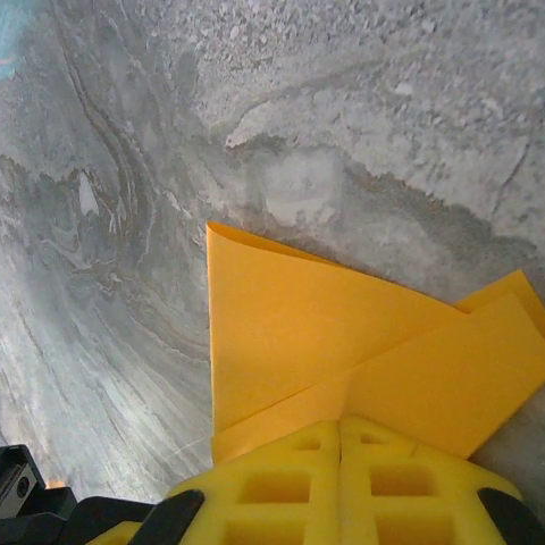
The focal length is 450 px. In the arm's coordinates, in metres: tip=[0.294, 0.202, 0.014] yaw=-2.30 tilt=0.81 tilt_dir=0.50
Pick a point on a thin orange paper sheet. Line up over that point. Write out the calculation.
Thin orange paper sheet: pixel (310, 332)
Going straight down, the gripper lands at: (349, 435)
Offset right in the picture ~ -0.008 m
Offset up in the picture ~ 0.022 m
Picture right, in the arm's axes = (cos(yaw), sin(yaw)) = (cos(-2.30), sin(-2.30)) = (-0.666, -0.746)
Picture up, in the arm's axes = (-sin(yaw), cos(yaw)) = (0.746, -0.666)
Move = offset right * picture right + offset up * picture up = -0.008 * (-0.666, -0.746) + 0.022 * (0.746, -0.666) = (0.022, -0.009) m
Target = tip + move = (0.294, 0.202) + (0.022, -0.009) = (0.316, 0.193) m
Distance to move = sqrt(0.022**2 + (-0.009)**2) = 0.024 m
Lined up to begin with (within 0.02 m)? 0.024 >= 0.02, so no
